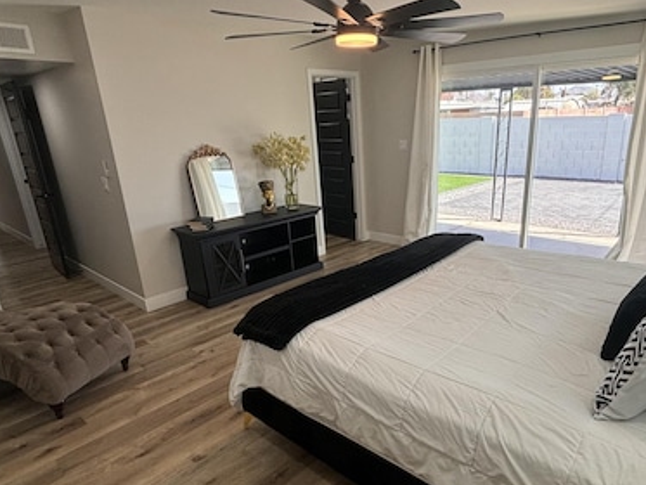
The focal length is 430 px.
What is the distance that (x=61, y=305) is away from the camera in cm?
309

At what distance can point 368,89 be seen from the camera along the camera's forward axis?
213 inches

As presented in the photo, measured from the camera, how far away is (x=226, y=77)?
4251mm

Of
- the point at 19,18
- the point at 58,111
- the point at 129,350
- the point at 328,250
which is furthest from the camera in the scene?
the point at 328,250

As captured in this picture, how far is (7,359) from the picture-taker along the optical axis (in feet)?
8.40

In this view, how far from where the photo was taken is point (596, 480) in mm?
1041

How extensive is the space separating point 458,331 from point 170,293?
3.09m

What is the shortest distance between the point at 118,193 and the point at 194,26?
1564 mm

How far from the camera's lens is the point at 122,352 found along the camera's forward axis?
9.33 feet

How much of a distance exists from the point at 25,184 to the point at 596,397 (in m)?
7.14

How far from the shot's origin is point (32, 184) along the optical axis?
5371 millimetres

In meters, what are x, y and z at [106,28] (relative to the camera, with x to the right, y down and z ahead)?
(-1.58, -1.58, 3.61)

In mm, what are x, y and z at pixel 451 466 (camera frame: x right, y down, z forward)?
(449, 778, 1370)

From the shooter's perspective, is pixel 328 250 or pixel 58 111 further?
pixel 328 250

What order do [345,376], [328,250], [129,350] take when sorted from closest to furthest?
[345,376], [129,350], [328,250]

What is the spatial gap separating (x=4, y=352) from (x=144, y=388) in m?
0.75

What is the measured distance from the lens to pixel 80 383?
2.59 metres

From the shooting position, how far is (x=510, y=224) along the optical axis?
15.9ft

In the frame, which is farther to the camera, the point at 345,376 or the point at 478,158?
the point at 478,158

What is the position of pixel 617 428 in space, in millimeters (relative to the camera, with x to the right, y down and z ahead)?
(883, 559, 1137)

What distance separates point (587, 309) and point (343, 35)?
1.86 m

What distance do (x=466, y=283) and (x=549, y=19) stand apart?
2930mm

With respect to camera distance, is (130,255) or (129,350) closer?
(129,350)
